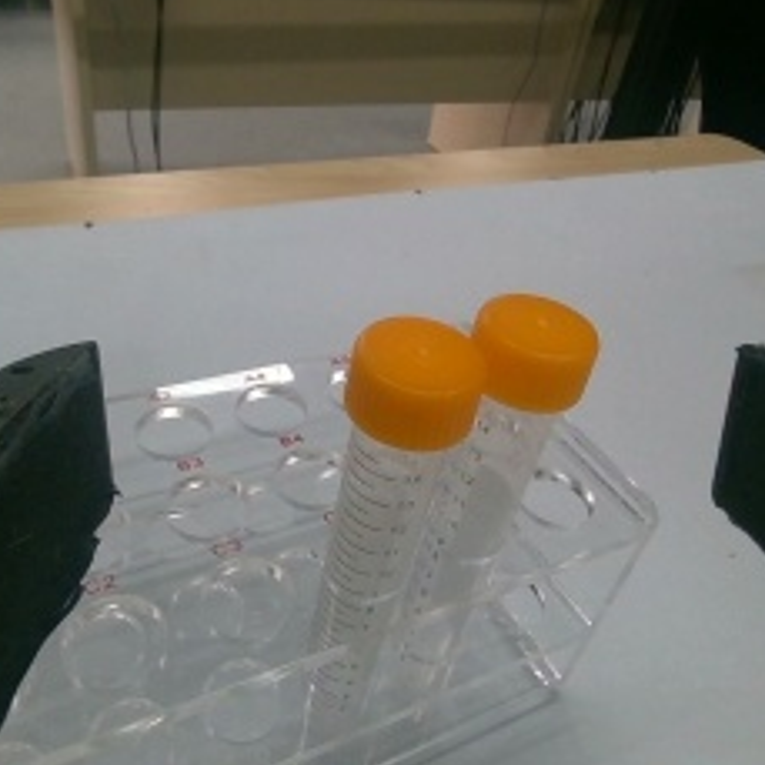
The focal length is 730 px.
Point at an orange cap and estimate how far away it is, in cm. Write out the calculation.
Pixel: (419, 365)
Endpoints: (348, 367), (478, 400)
Span in the image = √((478 - 348)² + (400 - 367)²) = 134 px
Physical span ≈ 2.0 cm
Depth = focal length · physical span / span in the image = 730 · 2.0 / 134 = 10.9 cm
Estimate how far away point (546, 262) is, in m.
0.40
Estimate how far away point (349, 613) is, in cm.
13.9
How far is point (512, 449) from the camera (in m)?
0.13
